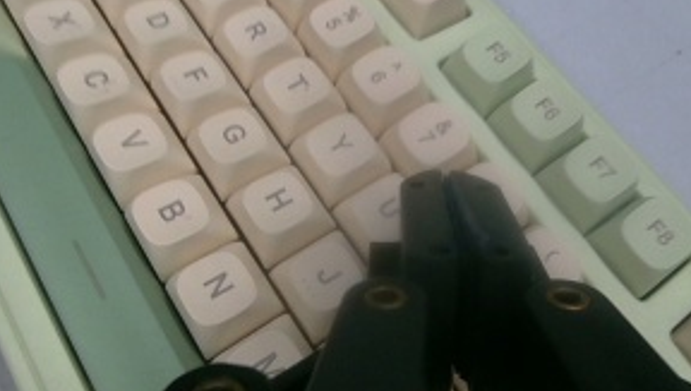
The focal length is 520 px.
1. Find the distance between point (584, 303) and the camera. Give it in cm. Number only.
6.6
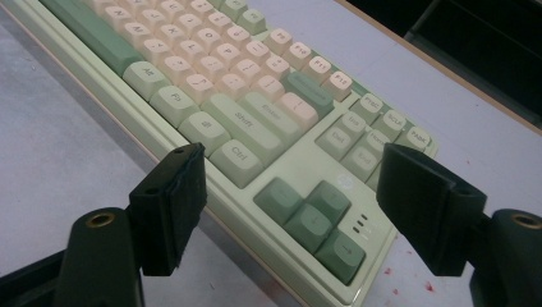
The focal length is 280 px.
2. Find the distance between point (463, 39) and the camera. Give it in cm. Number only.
132.4
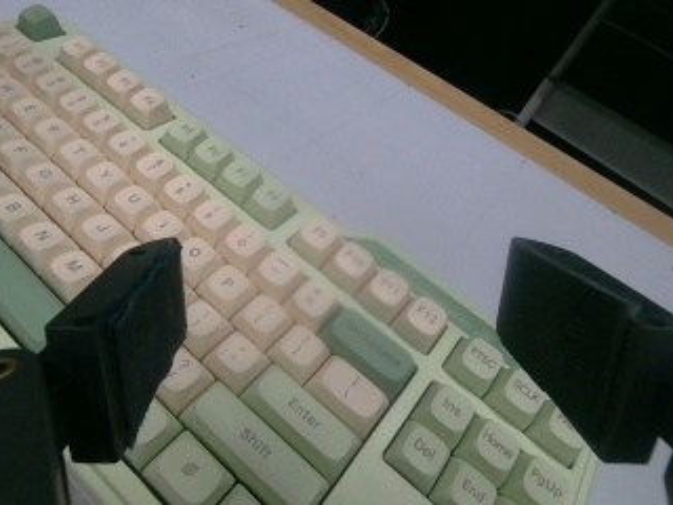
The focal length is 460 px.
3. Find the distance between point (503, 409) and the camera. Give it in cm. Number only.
17.8
